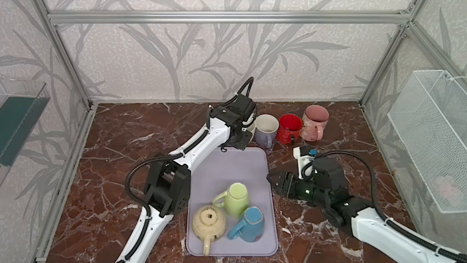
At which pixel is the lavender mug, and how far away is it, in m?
(265, 130), 1.103 m
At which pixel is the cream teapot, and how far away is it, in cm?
(209, 223), 81.2 cm
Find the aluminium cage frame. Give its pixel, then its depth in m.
(56, 19), 0.961 m
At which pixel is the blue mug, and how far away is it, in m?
(252, 227), 0.802 m
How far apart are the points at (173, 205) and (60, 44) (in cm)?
75.1
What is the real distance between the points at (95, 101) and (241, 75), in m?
0.639
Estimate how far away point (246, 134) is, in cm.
93.8
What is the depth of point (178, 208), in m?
0.661
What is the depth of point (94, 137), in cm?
113.5
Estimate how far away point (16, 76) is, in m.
0.855
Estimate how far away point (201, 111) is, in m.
1.218
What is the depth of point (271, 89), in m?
1.242
